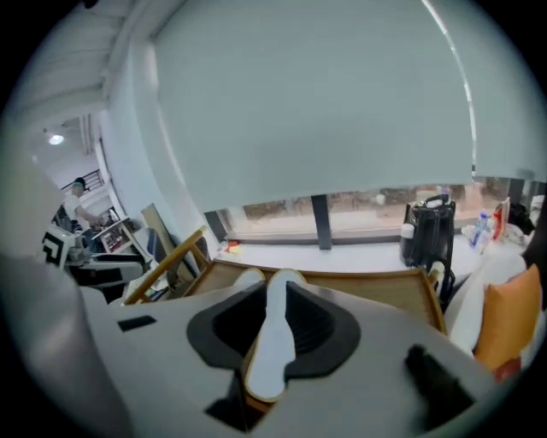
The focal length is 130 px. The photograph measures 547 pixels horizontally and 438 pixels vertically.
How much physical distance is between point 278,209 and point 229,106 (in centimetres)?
73.1

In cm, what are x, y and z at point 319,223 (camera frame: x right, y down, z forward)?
(23.5, 2.5, 68.5)

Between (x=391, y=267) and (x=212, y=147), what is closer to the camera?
(x=391, y=267)

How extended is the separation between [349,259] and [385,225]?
1.147 feet

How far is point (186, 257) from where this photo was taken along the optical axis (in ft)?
3.346

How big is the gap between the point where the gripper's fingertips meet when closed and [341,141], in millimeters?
543

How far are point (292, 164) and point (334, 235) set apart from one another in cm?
50.4

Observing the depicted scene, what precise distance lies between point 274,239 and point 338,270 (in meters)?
0.484

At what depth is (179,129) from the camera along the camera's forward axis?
64.6cm

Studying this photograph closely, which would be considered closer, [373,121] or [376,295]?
[376,295]

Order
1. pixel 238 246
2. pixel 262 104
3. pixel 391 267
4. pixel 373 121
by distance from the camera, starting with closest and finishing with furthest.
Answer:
1. pixel 373 121
2. pixel 262 104
3. pixel 391 267
4. pixel 238 246

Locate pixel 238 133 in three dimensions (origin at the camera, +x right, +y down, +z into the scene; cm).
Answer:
(-18.7, -41.6, 55.0)

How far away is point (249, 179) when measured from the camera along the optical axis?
25.69 inches

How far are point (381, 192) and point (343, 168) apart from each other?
1.611 feet

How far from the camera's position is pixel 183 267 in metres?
1.073

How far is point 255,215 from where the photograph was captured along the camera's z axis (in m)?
1.127

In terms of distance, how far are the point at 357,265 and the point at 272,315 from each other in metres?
0.552

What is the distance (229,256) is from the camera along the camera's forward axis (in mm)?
992

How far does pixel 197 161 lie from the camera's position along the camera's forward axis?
720 millimetres

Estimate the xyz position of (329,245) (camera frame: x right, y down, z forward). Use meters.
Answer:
(0.316, 0.155, 0.727)

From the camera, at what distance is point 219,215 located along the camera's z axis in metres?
1.156

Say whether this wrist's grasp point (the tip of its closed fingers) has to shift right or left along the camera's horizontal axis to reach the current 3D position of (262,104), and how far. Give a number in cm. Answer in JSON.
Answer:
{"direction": "left", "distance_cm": 5.1}

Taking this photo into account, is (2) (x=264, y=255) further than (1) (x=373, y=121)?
Yes

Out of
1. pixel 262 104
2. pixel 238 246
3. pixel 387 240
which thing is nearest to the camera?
pixel 262 104

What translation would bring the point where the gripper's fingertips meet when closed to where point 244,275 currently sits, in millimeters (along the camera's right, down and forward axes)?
(-88, 115, 251)

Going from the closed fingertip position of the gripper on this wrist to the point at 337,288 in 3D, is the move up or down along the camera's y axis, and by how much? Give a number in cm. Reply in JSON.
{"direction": "down", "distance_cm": 10.3}

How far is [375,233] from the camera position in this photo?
657mm
